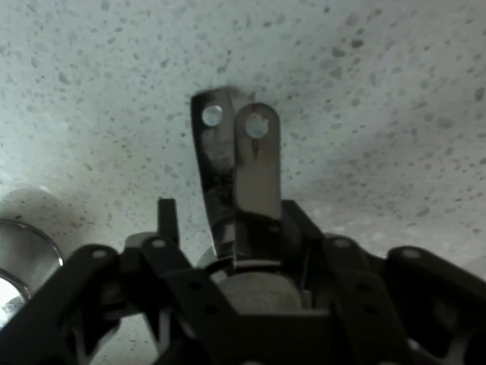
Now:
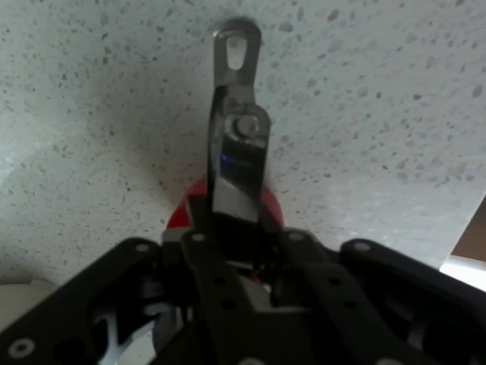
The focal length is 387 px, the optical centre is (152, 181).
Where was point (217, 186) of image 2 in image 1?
moved
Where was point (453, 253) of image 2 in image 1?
out of view
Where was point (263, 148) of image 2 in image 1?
moved
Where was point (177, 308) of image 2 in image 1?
on the gripper
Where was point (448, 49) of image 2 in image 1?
out of view
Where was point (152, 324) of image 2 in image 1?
on the gripper
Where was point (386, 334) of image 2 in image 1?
on the gripper
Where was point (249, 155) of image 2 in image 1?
moved
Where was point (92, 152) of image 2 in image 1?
hidden
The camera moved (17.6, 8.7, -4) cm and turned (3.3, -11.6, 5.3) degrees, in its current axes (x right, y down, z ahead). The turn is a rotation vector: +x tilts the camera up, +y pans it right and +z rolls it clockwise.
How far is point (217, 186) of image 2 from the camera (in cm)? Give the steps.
Same point in image 1: it moved, so can't triangulate
Depth: about 14.8 cm
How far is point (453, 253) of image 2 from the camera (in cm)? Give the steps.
Same point in image 1: out of view, so can't triangulate
Depth: about 21.6 cm
